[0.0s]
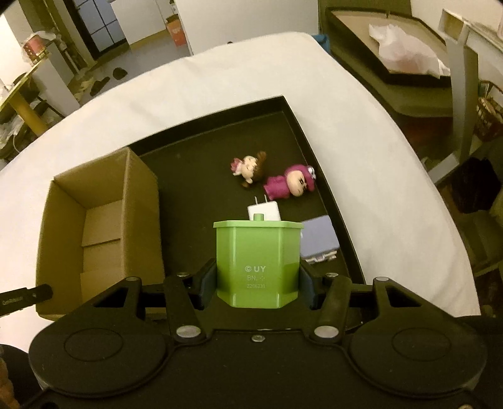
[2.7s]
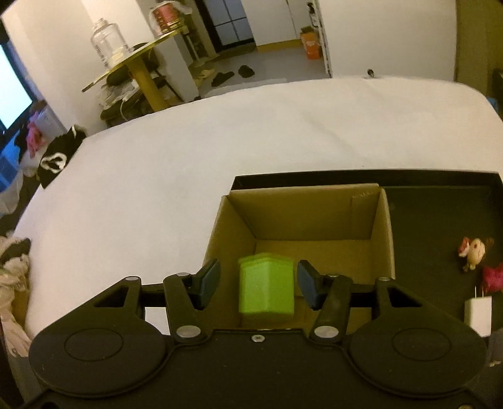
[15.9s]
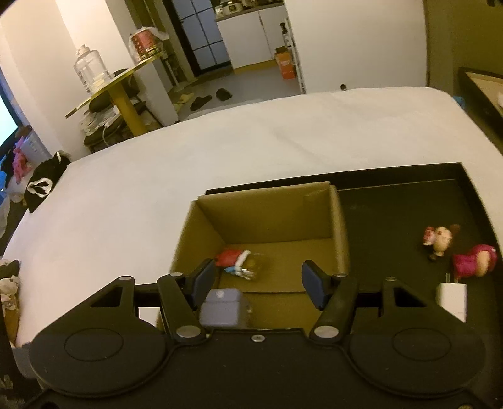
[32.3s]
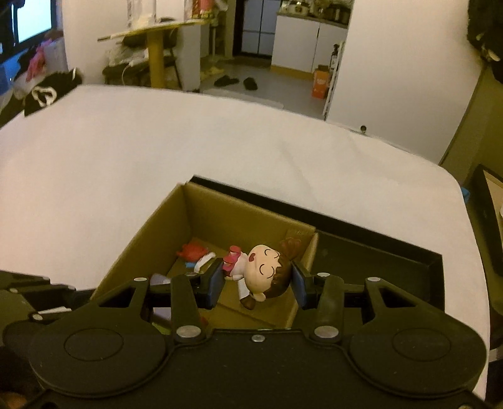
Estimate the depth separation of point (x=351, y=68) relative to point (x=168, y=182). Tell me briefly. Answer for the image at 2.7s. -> It's 763mm farther away.
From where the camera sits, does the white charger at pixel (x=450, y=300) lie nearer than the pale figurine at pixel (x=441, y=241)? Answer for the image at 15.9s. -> yes
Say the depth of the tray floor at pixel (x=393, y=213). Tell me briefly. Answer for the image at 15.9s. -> 271mm or so.
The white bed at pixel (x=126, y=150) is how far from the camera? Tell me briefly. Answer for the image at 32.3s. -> Approximately 425mm.
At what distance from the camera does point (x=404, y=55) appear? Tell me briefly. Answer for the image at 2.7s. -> 989mm or so.
